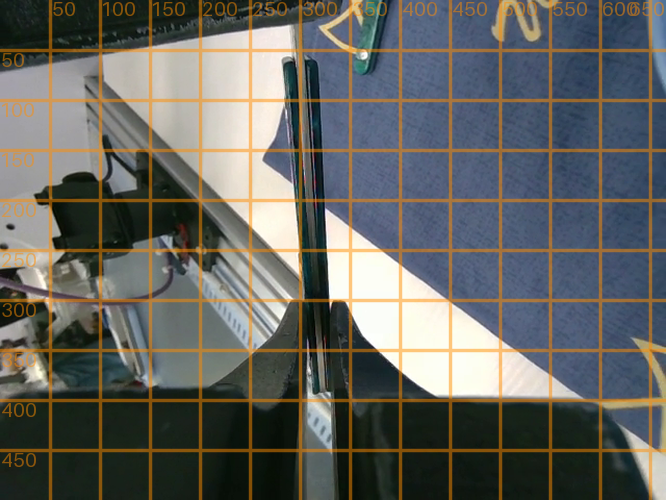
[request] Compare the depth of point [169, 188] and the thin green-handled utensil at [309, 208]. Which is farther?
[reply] point [169, 188]
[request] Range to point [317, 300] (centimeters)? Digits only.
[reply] 12.8
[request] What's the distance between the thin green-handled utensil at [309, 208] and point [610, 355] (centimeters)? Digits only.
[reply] 17.9
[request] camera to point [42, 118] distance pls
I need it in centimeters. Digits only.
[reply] 64.3
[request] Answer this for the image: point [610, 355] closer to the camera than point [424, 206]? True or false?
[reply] true
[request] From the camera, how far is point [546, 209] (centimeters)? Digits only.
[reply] 20.3
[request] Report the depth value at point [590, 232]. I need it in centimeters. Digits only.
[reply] 19.2
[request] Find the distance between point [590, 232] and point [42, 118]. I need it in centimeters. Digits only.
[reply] 76.8
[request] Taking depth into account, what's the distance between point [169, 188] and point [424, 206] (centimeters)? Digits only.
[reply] 35.9
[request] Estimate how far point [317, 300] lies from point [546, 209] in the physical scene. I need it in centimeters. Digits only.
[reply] 13.9
